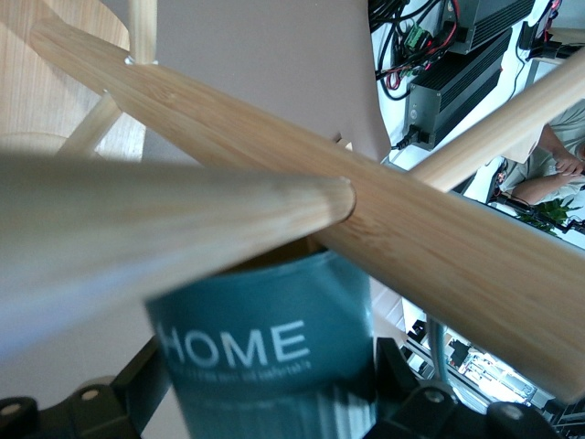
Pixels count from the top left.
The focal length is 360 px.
Camera-wise, the cup at x=247, y=343 or point x=260, y=71, which is closer?
Answer: the cup at x=247, y=343
Distance from camera to point x=359, y=74 minus distance to point x=321, y=307: what is it? No need to be exact.
Answer: 0.36 metres
Measure the cup at x=247, y=343 to point x=422, y=282, straight line. No need to be exact.
Answer: 0.05 metres
How far is point x=321, y=307 to point x=359, y=74? No need to be exact.
Answer: 0.43 metres
Depth to point x=247, y=42, please. No need to be exact.
Answer: 0.32 metres
Is point x=203, y=16 further away from the camera than point x=422, y=282? (Y/N)
Answer: Y
Tell me the distance between the camera and point x=356, y=165. No need to be exact.
Answer: 0.08 metres
